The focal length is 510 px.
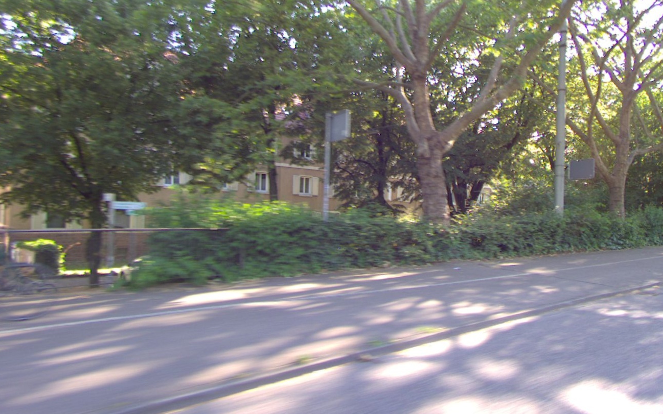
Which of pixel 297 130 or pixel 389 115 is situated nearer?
pixel 297 130

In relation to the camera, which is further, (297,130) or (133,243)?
(297,130)

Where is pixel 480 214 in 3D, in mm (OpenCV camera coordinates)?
(4690, 239, 15726)

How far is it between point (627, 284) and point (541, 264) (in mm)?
2767

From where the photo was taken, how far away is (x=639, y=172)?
32603 mm

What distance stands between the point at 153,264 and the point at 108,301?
1.29 meters

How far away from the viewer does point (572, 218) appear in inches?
733

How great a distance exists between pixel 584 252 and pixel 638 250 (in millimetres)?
2676

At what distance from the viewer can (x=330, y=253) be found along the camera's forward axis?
449 inches

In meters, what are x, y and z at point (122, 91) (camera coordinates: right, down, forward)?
(-8.14, -4.34, 20.25)

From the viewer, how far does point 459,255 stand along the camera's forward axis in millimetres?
13784

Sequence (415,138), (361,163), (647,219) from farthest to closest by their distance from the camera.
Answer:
1. (361,163)
2. (647,219)
3. (415,138)

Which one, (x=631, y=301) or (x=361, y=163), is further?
(x=361, y=163)

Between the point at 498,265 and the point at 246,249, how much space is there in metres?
6.49

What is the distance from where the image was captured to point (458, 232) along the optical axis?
14190 mm

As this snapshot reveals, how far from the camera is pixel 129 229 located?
8909 mm

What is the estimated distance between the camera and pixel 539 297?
8.65 meters

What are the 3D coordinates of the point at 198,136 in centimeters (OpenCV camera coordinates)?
(-497, -255, 1930)

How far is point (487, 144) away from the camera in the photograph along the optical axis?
26505 mm

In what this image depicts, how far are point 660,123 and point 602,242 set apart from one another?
19.2 meters

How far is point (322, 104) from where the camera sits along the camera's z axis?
74.2ft

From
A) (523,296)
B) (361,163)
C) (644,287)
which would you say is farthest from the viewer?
(361,163)

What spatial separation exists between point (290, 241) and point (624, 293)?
7.06 metres
